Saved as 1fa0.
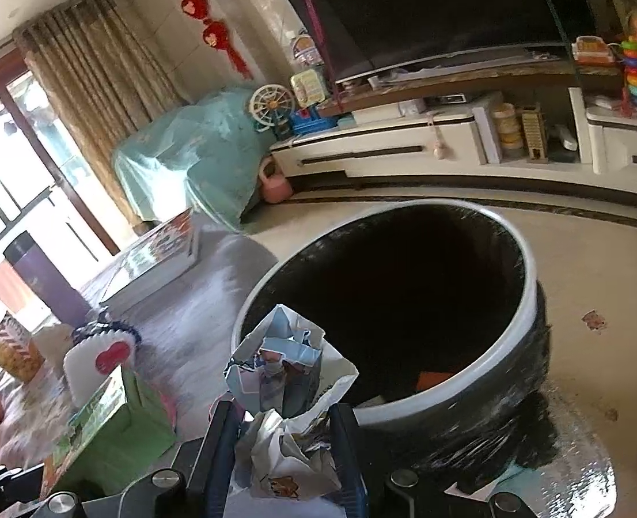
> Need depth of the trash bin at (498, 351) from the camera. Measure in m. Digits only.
0.13
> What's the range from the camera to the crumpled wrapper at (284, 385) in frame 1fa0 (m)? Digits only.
0.12
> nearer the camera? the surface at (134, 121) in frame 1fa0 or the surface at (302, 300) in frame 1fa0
surface at (302, 300) in frame 1fa0
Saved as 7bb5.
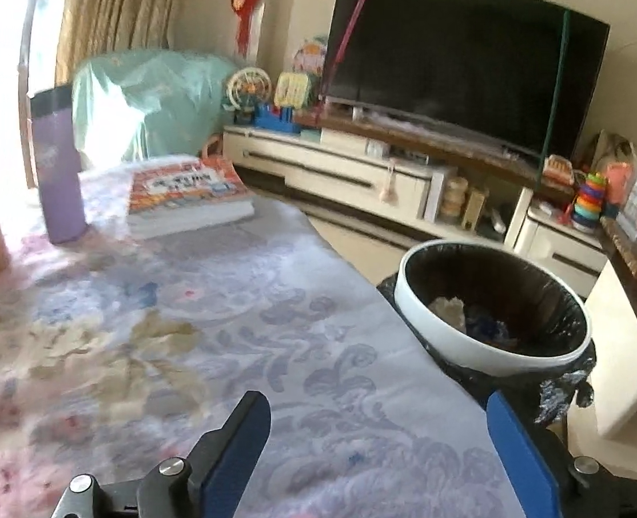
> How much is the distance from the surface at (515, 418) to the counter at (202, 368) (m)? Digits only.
0.19
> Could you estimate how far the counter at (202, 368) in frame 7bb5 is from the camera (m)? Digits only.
0.22
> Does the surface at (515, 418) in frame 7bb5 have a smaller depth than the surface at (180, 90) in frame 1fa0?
yes
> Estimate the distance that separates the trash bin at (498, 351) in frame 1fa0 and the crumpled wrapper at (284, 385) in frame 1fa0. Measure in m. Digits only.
0.09
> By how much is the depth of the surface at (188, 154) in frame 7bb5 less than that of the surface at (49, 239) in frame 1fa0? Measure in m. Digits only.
0.83
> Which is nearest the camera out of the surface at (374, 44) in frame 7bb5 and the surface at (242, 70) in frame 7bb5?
surface at (374, 44) in frame 7bb5
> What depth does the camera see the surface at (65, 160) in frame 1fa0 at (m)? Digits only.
1.83
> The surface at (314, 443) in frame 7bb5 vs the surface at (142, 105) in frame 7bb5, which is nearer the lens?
surface at (314, 443) in frame 7bb5
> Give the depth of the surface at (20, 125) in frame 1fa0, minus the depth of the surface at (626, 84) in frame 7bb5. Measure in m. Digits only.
0.54
